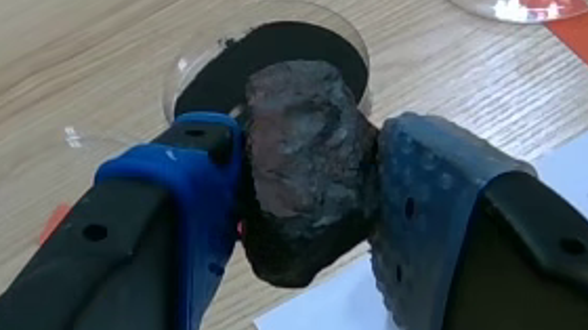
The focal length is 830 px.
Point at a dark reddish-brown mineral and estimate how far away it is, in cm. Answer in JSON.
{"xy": [313, 202], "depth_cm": 14.1}
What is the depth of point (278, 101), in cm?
14.8
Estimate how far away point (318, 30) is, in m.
0.364
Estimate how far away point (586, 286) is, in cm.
9.3
